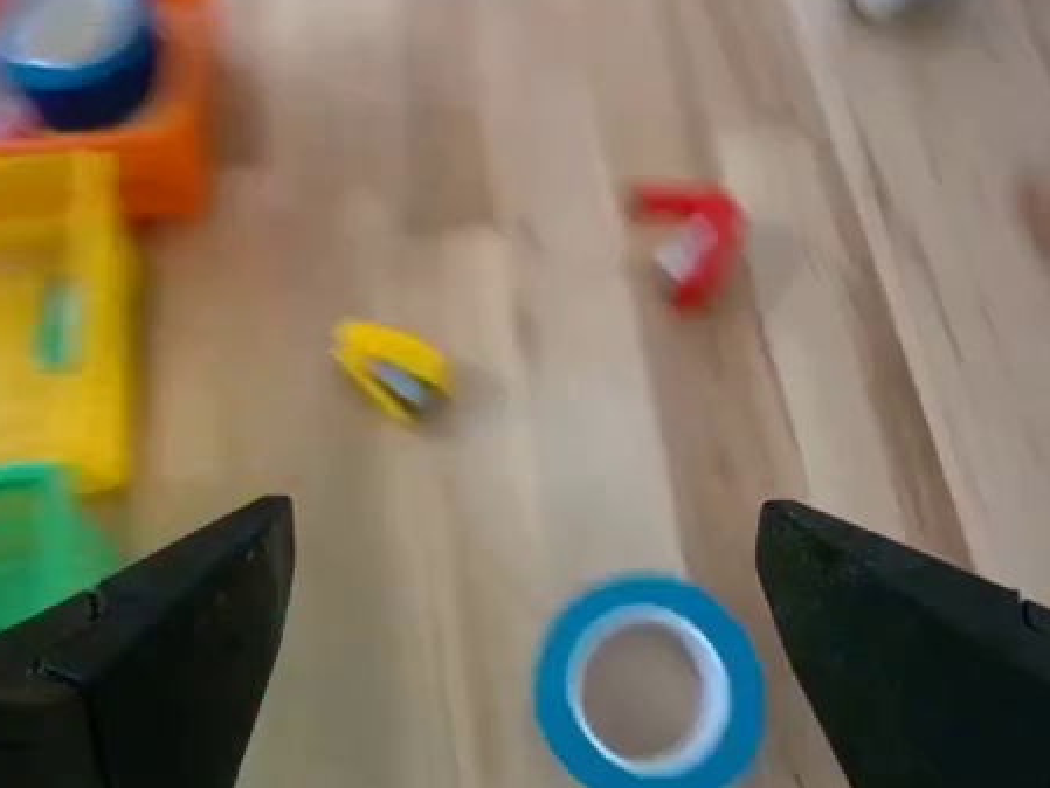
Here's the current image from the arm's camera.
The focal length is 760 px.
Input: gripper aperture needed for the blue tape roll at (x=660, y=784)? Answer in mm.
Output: Around 61 mm
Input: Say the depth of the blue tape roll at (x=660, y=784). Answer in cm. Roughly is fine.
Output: Around 20 cm
